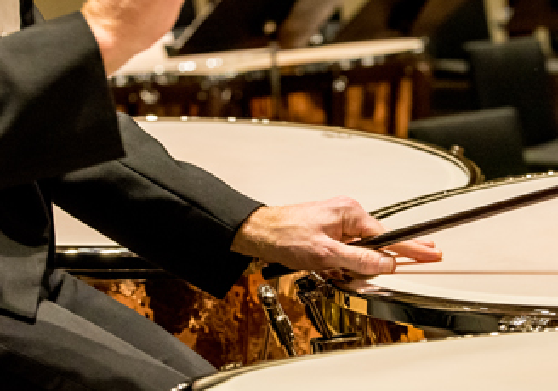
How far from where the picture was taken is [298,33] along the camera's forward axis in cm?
789

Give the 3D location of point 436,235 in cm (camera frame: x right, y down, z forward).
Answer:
(19, 5, 302)

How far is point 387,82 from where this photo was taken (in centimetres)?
772

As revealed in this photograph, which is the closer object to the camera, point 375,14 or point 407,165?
point 407,165

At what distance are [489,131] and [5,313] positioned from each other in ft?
13.2

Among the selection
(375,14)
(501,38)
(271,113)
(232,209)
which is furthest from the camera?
(501,38)

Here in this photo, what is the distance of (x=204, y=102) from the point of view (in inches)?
272

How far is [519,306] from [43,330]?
17.4 inches

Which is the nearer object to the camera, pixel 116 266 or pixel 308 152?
pixel 116 266

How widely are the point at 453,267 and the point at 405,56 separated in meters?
5.11

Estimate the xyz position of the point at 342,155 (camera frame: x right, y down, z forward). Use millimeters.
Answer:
(105, -66, 4156)

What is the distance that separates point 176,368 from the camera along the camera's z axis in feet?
8.91

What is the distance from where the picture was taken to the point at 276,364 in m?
1.98

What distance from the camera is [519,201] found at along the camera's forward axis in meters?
2.72

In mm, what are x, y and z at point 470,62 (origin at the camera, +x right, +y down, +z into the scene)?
(614, -428, 8088)

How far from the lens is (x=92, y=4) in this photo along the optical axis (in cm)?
211

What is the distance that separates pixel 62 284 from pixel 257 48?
5009mm

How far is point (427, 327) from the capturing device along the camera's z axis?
239cm

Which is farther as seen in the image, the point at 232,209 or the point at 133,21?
the point at 232,209

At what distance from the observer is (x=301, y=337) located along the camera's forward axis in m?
3.29

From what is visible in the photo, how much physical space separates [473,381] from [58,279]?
1035 mm

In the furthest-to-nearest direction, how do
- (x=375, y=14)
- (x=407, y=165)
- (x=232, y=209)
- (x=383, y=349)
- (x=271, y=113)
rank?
(x=375, y=14)
(x=271, y=113)
(x=407, y=165)
(x=232, y=209)
(x=383, y=349)

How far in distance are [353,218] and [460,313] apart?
0.48 m
